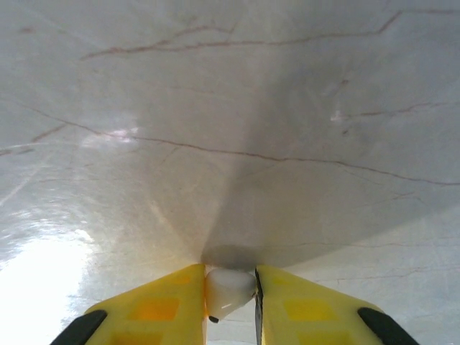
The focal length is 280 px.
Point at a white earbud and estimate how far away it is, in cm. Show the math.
Pixel: (228, 295)
Edges: (231, 269), (231, 312)
Size in the image = 312 - 269 = 43 px
True size ≈ 1.4 cm
Depth = focal length * true size / size in the image = 280 * 1.4 / 43 = 9.1 cm
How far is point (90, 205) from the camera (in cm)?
7.3
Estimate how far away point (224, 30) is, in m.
0.045
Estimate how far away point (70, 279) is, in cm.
10.0
